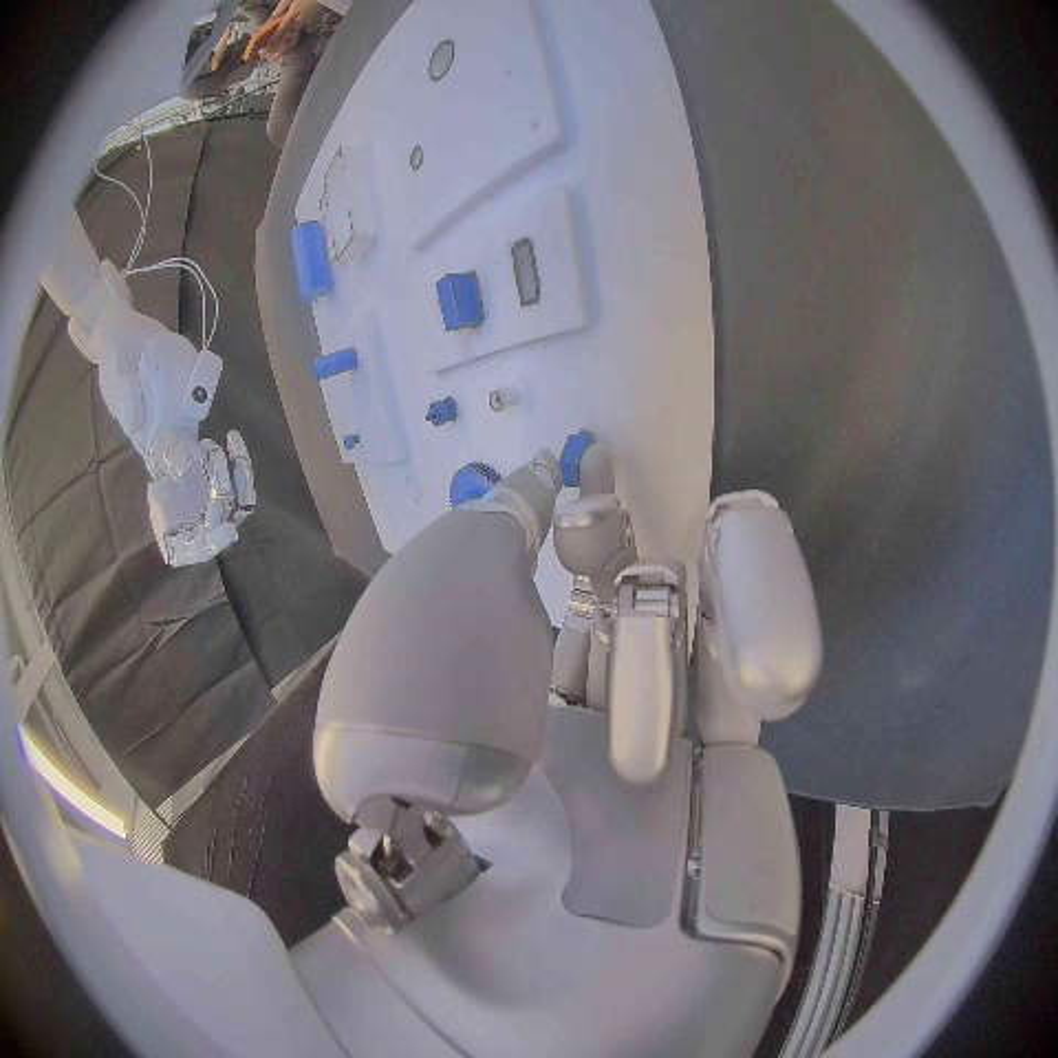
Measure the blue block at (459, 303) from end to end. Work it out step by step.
True size ~ 2.2 cm
Edges: (455, 275), (464, 327)
Size in pixels = sqrt((464 - 455)**2 + (327 - 275)**2) = 53 px
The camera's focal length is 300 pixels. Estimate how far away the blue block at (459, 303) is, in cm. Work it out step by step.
Depth = focal length * true size / size in pixels = 300 * 2.2 / 53 = 12.5 cm
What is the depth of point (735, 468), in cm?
11.6
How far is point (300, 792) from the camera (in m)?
0.556
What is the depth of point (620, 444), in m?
0.138
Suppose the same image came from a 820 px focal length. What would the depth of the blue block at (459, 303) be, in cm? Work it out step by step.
Depth = focal length * true size / size in pixels = 820 * 2.2 / 53 = 34.0 cm
